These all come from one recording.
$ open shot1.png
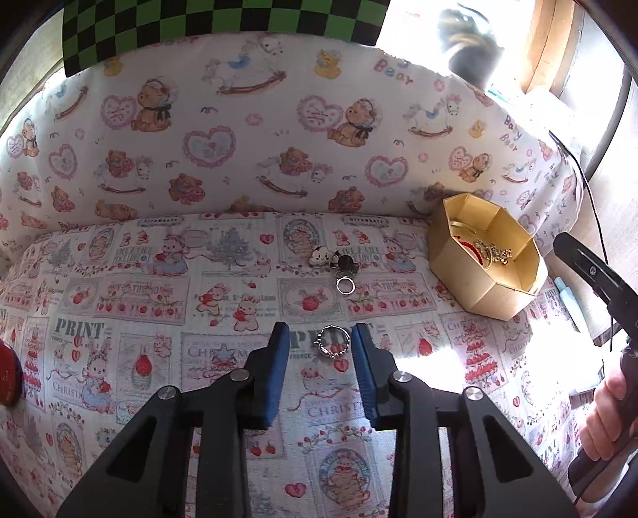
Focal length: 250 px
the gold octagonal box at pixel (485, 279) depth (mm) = 145
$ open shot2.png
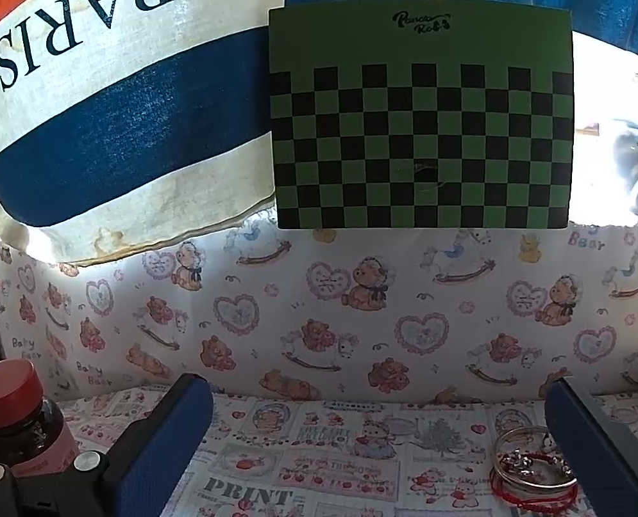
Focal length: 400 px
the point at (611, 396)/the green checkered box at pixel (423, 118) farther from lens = point at (611, 396)
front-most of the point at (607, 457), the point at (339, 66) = point at (607, 457)
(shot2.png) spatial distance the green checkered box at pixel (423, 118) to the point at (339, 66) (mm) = 54
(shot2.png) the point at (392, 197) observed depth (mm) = 211
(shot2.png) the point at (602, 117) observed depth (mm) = 232
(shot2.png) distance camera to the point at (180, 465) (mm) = 85
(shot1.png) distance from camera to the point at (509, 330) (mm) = 163
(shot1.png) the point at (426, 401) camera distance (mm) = 62
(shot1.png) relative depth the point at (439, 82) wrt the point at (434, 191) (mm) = -87
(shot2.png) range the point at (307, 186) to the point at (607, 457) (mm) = 192
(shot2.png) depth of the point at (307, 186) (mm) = 219
